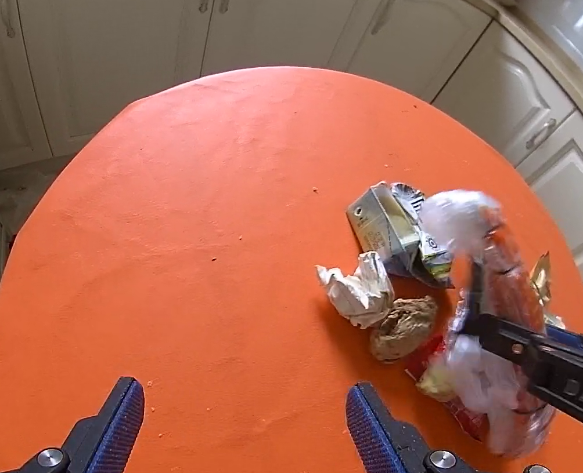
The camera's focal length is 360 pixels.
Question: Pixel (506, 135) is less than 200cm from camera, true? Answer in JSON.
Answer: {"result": true}

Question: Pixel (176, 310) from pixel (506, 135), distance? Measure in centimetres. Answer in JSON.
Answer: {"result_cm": 113.3}

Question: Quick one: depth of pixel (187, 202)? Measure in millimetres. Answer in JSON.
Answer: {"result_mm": 279}

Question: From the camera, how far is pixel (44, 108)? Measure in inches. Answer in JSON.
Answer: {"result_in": 31.3}

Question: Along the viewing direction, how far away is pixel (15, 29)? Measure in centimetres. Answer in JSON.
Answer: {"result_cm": 55.1}

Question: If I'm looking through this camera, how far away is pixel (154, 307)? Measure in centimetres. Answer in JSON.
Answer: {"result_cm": 22.6}

